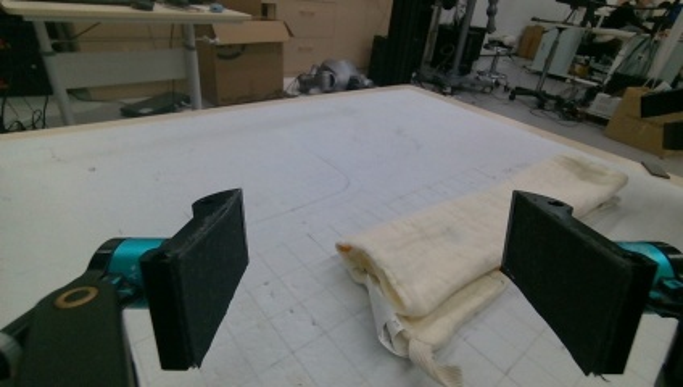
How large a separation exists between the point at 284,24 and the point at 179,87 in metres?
0.814

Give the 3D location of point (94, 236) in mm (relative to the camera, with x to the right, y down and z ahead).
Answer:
(-164, 28, 229)

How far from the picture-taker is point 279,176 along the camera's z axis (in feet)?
1.054

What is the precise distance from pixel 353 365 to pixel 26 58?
279.4 cm

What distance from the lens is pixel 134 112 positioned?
2058 millimetres

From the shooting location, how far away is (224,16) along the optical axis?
1429mm

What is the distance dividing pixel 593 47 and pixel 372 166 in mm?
4119

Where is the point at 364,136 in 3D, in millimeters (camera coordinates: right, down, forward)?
(28, -70, 427)

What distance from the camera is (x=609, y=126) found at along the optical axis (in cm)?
267.6

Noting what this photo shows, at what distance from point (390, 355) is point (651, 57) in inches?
159.87

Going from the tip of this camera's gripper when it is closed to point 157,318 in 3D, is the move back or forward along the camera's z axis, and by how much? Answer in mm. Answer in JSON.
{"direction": "back", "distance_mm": 48}

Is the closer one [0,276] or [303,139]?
[0,276]

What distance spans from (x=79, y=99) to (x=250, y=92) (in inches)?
42.71

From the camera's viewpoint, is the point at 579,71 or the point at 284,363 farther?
the point at 579,71

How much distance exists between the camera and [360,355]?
0.176 metres

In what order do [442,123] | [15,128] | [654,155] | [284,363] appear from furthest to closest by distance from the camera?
[654,155]
[15,128]
[442,123]
[284,363]

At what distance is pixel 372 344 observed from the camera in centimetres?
18.2

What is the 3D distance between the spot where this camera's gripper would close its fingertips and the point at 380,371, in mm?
98

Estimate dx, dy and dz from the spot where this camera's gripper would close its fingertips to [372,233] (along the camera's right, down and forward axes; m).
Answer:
(0.010, 0.017, 0.106)

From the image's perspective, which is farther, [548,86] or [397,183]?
[548,86]

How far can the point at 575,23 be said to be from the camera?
3.490 metres

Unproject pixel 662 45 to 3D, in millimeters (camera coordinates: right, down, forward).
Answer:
(2693, -1237, 2920)

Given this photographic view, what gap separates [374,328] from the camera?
19.1 centimetres

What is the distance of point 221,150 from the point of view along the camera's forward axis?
1.160ft

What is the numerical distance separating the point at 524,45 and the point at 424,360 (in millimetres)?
4449

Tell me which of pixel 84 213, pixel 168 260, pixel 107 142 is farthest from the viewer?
pixel 107 142

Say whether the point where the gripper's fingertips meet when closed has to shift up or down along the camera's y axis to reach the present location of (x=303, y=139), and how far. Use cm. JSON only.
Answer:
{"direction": "up", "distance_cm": 6.9}
